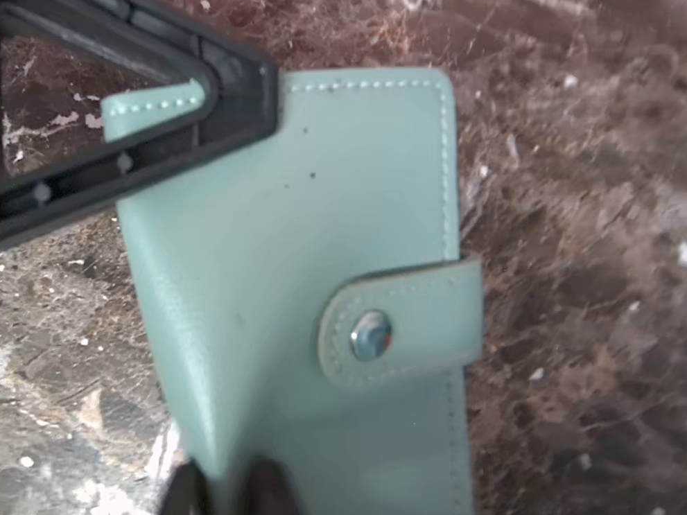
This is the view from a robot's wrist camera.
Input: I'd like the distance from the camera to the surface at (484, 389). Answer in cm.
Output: Its depth is about 18.4 cm.
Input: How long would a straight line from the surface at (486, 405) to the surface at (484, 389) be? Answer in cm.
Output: Somewhere around 0.5 cm.
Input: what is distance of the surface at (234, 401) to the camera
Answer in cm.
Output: Looks like 8.1 cm.
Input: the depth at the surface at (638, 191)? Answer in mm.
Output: Maybe 194 mm.
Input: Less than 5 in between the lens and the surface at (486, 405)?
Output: No
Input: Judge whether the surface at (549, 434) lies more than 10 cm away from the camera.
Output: Yes
